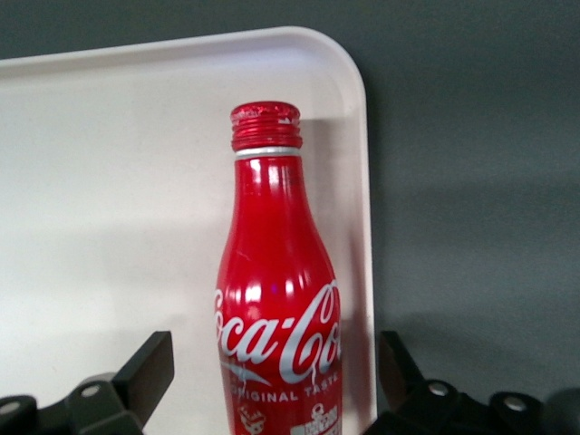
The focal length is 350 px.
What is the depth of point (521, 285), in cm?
16.6
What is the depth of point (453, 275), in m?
0.17
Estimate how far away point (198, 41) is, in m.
0.17
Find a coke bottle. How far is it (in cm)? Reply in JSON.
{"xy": [276, 290], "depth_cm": 13.0}
